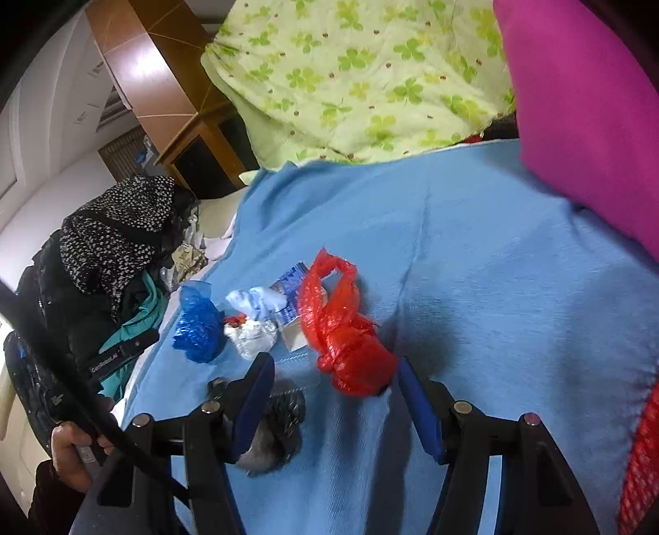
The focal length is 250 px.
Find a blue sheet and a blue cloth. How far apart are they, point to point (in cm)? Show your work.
Blue sheet: at (522, 301), depth ≈ 17.4 cm
Blue cloth: at (259, 301), depth ≈ 24.4 cm
Difference in the image plane ≈ 23.7 cm
Depth difference = 24.4 - 17.4 = 7.0 cm
Straight-line distance = √(difference in the image plane² + depth difference²) = √(23.7² + 7.0²) = 24.7 cm
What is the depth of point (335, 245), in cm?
37.3
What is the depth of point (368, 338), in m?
0.171
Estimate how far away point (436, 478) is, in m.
0.122
